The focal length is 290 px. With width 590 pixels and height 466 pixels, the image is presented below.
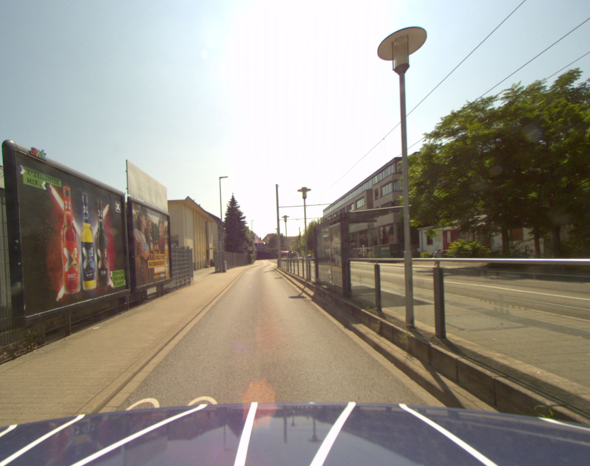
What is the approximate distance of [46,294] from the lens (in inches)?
170

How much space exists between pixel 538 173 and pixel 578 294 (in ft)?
43.5

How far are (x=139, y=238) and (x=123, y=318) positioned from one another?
2.54 meters

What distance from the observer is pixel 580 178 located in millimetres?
22852

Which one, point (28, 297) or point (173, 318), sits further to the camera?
point (173, 318)

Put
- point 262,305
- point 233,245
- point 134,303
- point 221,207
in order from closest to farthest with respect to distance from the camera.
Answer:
point 134,303 → point 262,305 → point 221,207 → point 233,245

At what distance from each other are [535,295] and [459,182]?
57.9ft

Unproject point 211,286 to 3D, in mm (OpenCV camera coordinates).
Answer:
(-4699, 2941, 15311)

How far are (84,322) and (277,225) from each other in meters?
29.4

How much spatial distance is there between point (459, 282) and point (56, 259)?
13853 mm

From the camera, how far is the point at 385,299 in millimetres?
7986

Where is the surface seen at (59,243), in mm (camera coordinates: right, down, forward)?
(-4370, 175, 4771)

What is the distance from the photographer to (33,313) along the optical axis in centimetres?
401

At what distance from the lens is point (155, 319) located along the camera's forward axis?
709 cm

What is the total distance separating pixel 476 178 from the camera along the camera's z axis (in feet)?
85.7

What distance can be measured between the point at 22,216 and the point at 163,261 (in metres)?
6.53

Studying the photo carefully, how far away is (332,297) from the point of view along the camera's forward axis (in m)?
8.79

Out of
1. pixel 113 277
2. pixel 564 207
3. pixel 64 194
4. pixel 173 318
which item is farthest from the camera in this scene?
pixel 564 207

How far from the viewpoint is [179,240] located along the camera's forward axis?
27697 millimetres

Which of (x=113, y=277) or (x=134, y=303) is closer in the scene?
(x=113, y=277)

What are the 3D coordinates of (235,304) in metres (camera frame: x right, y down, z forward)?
(-2.17, 2.53, 9.86)

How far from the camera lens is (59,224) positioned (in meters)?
4.83

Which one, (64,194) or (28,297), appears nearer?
(28,297)
